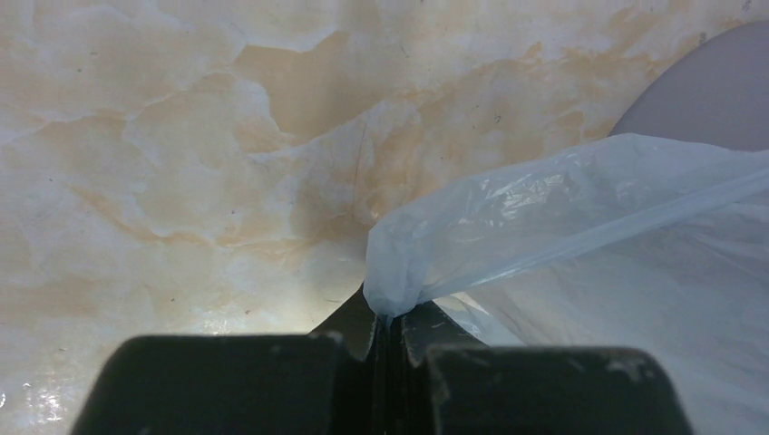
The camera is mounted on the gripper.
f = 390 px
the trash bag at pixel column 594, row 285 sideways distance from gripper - Right 10.3 cm.
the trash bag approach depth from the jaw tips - 1.9 cm.
